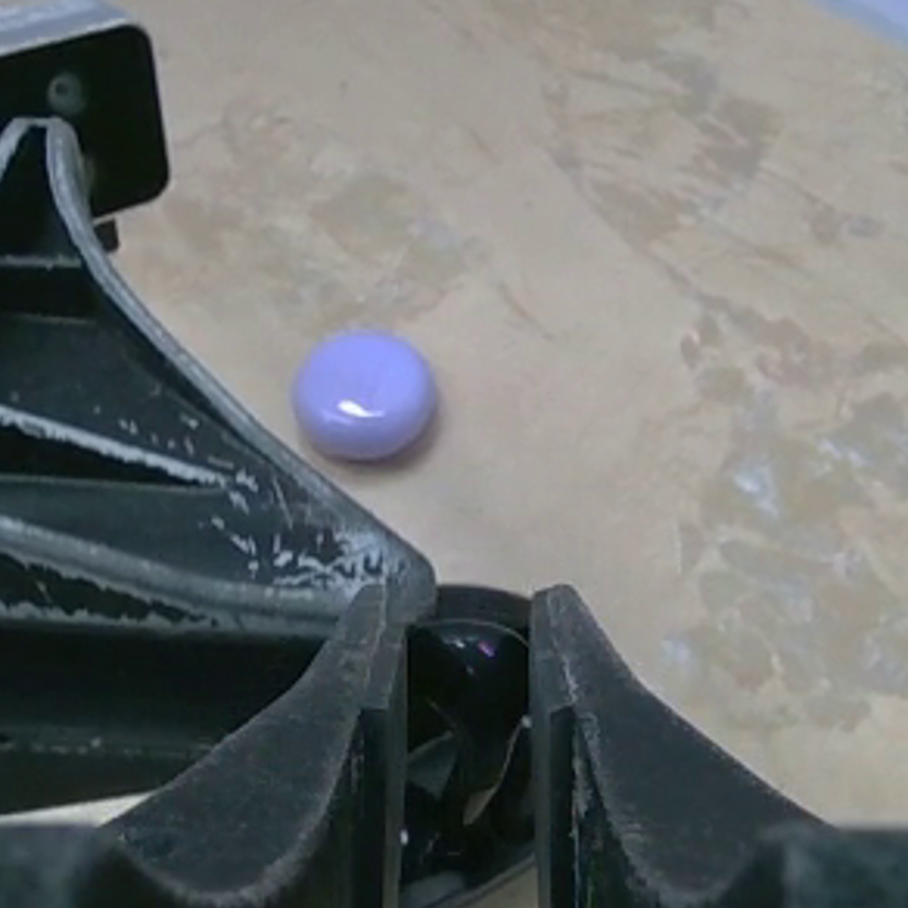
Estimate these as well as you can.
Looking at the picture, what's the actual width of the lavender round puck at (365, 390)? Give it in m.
Close to 0.049 meters.
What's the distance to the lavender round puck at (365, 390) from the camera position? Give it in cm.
About 42.1 centimeters from the camera.
